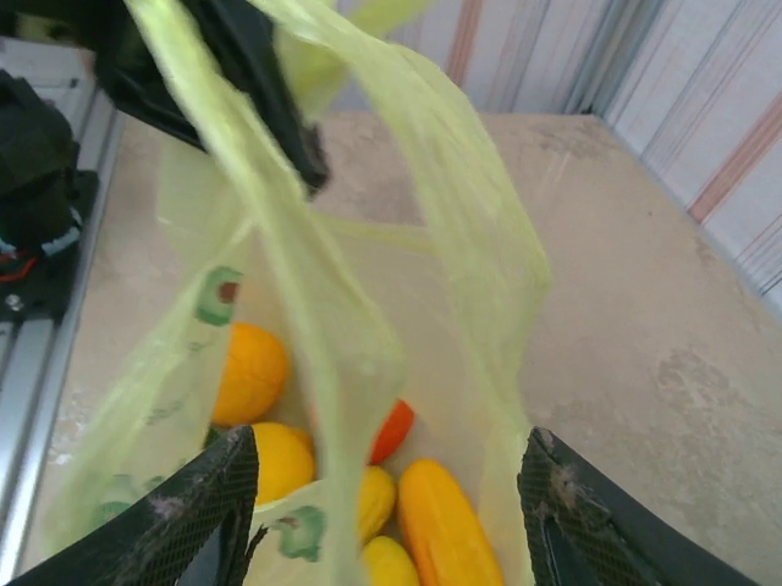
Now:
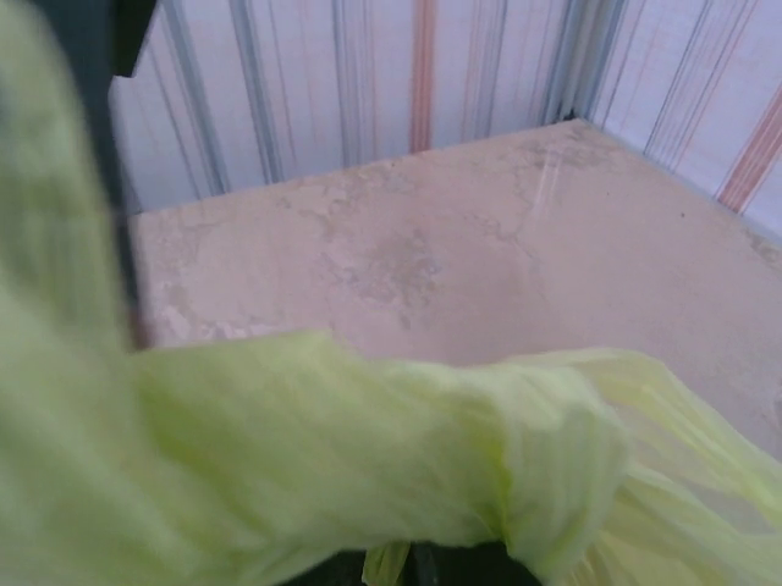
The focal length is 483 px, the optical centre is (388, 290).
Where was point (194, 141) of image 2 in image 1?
hidden
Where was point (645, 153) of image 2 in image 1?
[641, 157]
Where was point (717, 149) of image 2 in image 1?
[698, 166]
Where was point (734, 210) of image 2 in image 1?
[698, 221]
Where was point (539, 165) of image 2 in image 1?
[543, 147]
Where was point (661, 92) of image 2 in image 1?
[667, 105]
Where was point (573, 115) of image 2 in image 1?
[590, 111]
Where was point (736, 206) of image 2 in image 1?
[700, 218]
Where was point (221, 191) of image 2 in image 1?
hidden
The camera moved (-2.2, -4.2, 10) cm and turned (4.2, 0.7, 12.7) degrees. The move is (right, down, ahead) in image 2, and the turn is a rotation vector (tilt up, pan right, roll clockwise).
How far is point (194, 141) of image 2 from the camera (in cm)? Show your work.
Same point in image 1: hidden, so can't triangulate
Estimated depth ~ 60.5 cm
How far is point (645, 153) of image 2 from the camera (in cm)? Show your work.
Same point in image 1: (641, 157)
Lens distortion: small
With the camera's turn undone = (641, 157) rotated by (-4.2, -0.7, -12.7) degrees = (598, 145)
Parallax in x = 598 - 645 = -47 px
Pixels from centre = 598 - 388 = 210 px
Depth = (focal length * move right - pixels from centre * move ahead) / parallax = (483 * (-2.2) - 210 * 10) / (-47) = (-1062.6 - 2100) / (-47) = -3162.6 / (-47) = 67.3 cm
